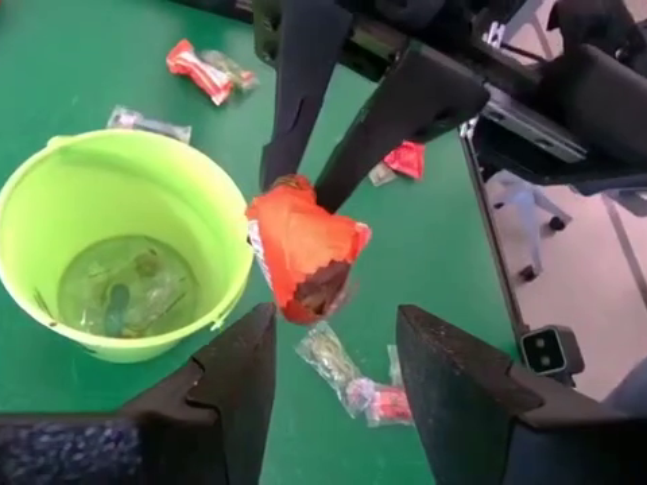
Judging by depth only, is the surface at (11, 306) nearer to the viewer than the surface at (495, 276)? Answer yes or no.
Yes.
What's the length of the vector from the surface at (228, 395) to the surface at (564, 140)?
0.146 m.
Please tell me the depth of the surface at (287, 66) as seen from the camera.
0.131 m.
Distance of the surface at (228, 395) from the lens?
0.062 m.
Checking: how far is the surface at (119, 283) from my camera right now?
0.336 m.
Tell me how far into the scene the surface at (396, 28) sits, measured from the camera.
0.141 m.
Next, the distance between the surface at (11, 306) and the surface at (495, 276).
0.477 m.
